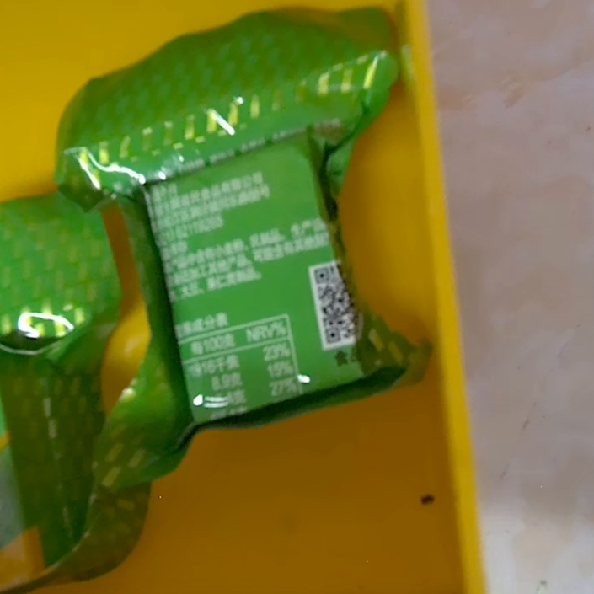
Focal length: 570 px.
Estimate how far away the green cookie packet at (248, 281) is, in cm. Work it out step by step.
Real span ~ 7.8 cm
Edges: (215, 29), (267, 422)
Apparent span = sqrt((267 - 215)**2 + (422 - 29)**2) = 396 px
Distance = focal length * real span / apparent span = 570 * 7.8 / 396 = 11.2 cm
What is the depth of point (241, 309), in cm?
11.7
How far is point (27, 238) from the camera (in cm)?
12.4
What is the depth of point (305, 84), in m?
0.116
